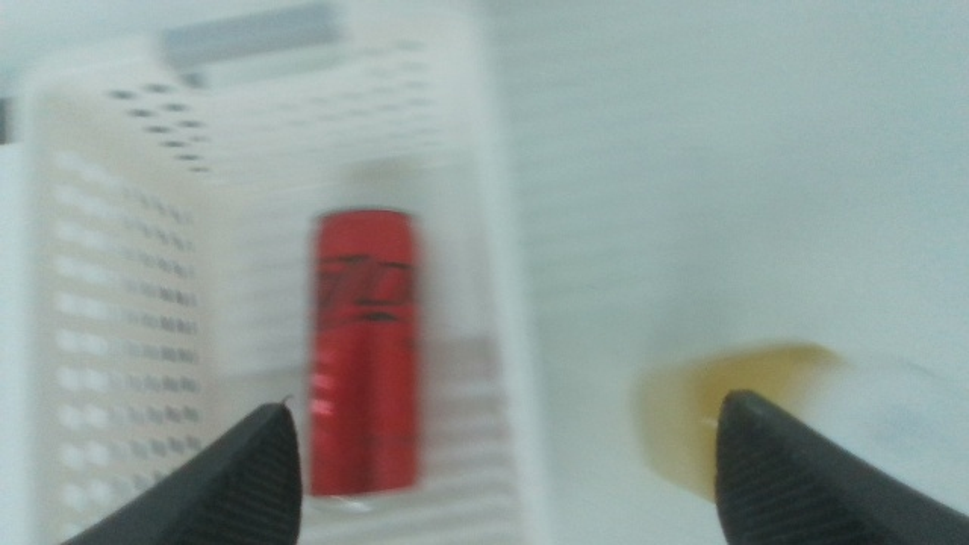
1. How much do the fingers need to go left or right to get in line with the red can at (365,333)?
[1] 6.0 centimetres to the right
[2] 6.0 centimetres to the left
[2] 6.0 centimetres to the left
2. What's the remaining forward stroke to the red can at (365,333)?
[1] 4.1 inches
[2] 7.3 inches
[2] 7.3 inches
